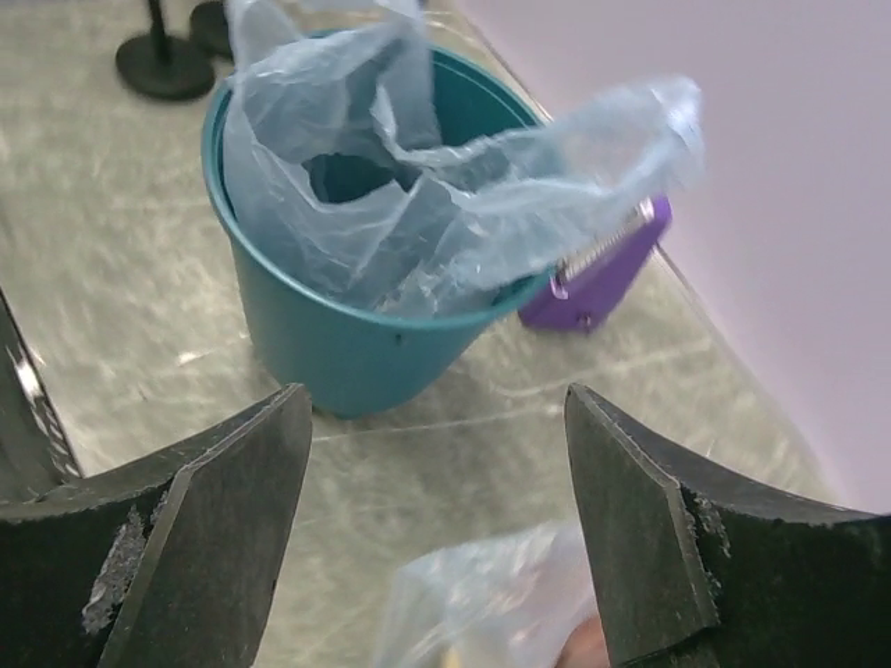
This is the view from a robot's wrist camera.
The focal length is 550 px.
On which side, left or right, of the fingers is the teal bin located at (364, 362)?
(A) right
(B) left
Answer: B
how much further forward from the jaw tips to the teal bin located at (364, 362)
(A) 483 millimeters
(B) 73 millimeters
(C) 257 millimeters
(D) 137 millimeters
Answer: D
